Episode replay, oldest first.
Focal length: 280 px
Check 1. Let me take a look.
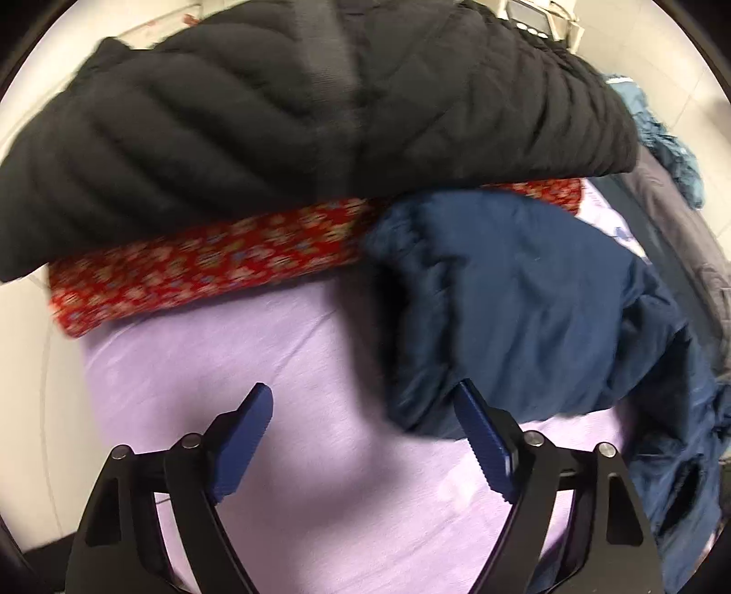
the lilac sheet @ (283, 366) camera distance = 0.187 m
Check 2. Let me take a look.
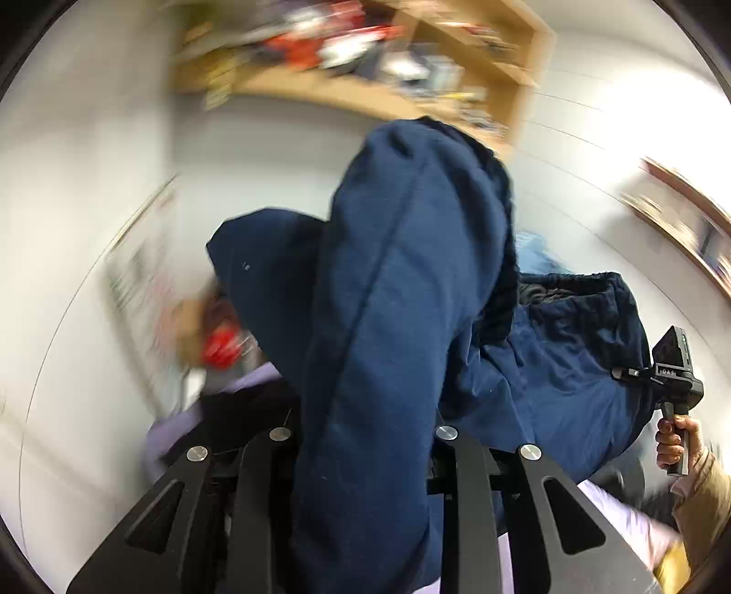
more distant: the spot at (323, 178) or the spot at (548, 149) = the spot at (548, 149)
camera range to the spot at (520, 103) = 0.831 m
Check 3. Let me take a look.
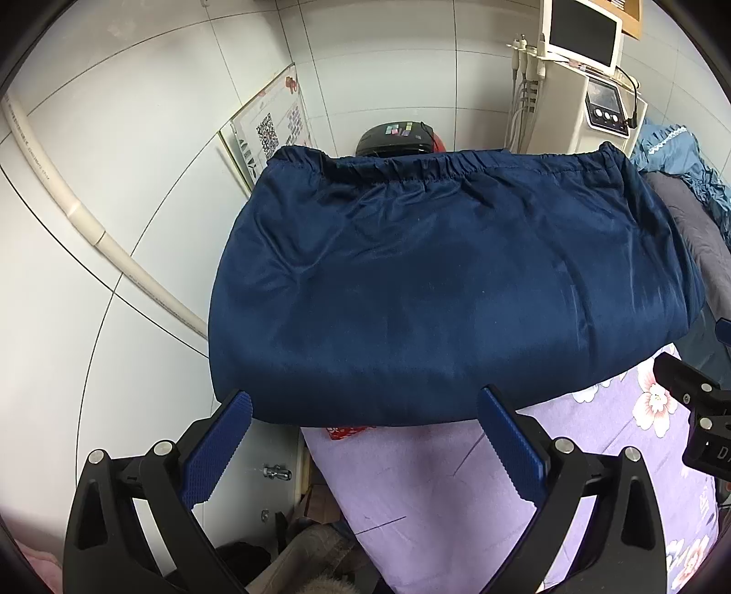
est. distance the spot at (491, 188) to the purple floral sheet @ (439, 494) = 0.379 m
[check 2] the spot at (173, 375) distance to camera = 0.875 m
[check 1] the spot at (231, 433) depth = 0.079 m
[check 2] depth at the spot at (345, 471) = 0.066 m
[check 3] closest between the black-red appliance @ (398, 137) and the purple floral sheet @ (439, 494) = the purple floral sheet
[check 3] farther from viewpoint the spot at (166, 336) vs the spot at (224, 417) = the spot at (166, 336)
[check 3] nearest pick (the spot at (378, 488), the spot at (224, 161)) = the spot at (378, 488)
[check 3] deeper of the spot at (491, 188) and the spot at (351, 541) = the spot at (351, 541)
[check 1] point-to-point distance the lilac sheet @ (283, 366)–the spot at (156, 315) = 0.135 m
